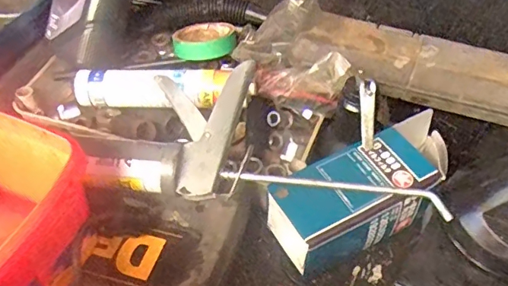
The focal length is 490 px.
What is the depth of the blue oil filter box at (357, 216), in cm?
54.7
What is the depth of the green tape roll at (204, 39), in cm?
68.3
